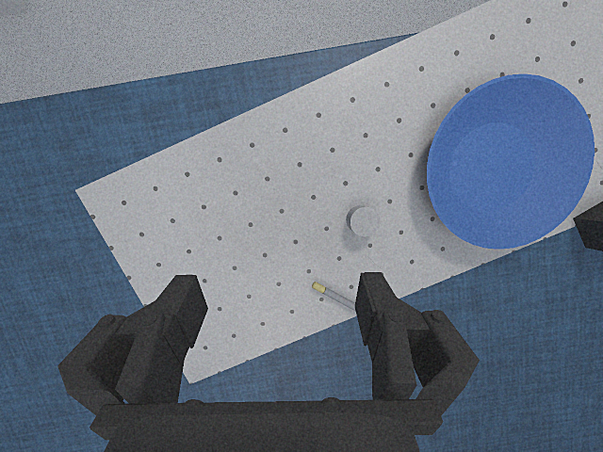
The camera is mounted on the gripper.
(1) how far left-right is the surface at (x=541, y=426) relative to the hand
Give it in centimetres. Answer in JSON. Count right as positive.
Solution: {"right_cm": 28.7}
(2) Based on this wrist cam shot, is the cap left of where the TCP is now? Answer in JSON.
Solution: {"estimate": false}
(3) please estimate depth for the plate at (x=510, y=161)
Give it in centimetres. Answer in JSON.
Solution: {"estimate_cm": 21.4}
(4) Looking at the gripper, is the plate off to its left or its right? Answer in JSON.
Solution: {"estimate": "right"}
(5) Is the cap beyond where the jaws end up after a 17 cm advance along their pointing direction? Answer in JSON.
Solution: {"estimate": false}
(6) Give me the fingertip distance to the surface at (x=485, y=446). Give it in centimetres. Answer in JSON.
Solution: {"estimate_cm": 35.7}
